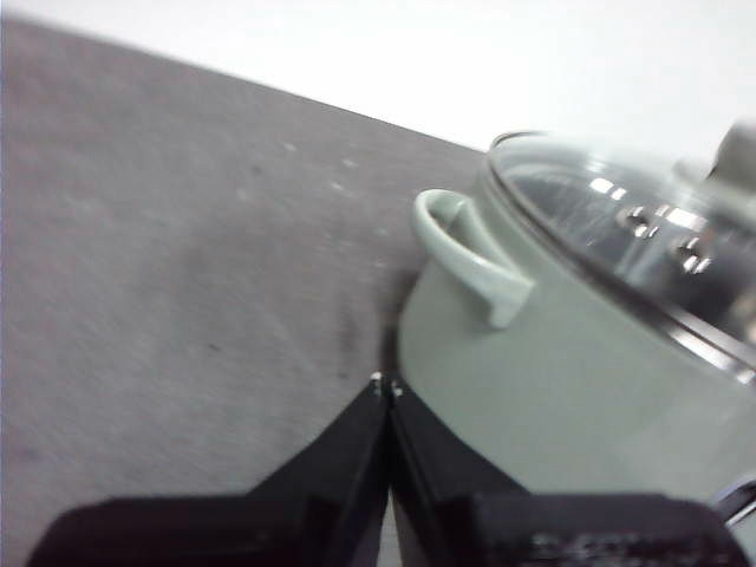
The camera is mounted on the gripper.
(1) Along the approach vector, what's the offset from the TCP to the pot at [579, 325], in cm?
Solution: approx. 6.4 cm
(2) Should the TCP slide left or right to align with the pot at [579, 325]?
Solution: right
